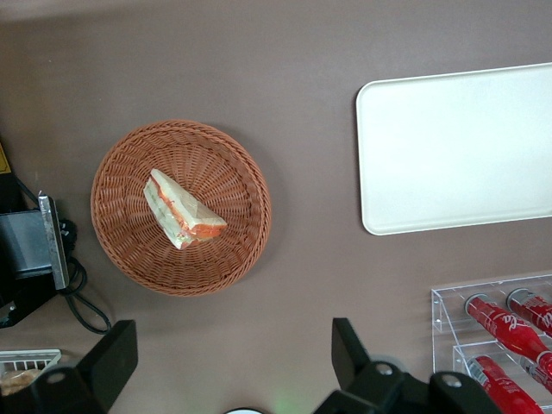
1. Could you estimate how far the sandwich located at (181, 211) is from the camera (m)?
0.485 m
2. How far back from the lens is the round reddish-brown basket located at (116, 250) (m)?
0.560 m
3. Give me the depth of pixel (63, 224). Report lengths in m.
0.575 m
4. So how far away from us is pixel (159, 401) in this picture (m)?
0.687 m
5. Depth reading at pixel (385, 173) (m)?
0.588 m
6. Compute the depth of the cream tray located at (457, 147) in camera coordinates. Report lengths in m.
0.580 m
